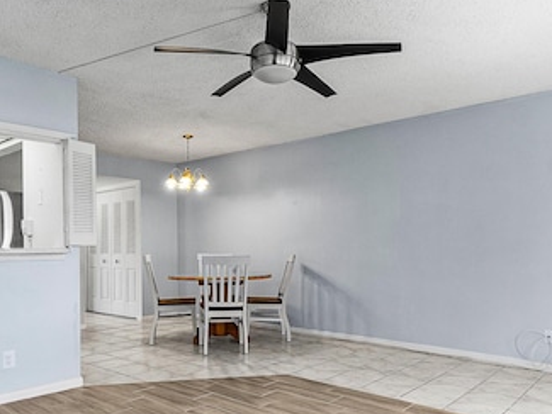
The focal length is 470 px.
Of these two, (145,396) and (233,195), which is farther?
(233,195)

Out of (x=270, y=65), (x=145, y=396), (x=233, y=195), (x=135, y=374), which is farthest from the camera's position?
(x=233, y=195)

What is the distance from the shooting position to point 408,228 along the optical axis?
534 centimetres

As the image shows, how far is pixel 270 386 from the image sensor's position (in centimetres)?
365

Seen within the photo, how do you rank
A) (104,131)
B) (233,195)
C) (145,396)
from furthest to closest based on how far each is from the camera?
1. (233,195)
2. (104,131)
3. (145,396)

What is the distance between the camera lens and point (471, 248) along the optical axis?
4.87 m

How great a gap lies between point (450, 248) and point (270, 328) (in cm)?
269

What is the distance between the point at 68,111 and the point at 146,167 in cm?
368

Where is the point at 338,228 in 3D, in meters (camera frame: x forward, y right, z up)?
(5.91, 0.75, -0.29)

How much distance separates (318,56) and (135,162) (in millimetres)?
5058

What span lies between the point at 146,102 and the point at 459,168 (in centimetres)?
317

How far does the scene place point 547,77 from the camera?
13.9 ft

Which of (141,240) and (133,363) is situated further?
(141,240)

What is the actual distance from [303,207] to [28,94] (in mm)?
3628

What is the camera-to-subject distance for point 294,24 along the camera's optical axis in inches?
121

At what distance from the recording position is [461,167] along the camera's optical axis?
5.03 m

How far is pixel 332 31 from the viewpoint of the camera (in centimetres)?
319

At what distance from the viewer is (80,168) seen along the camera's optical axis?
3739mm

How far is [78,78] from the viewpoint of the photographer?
155 inches

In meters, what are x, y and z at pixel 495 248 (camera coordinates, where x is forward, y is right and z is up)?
(4.72, 2.09, -0.43)

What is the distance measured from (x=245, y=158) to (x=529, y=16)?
14.3 ft

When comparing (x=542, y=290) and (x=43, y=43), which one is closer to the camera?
(x=43, y=43)

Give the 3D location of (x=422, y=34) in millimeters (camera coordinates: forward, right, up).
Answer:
(3332, 926, 1088)
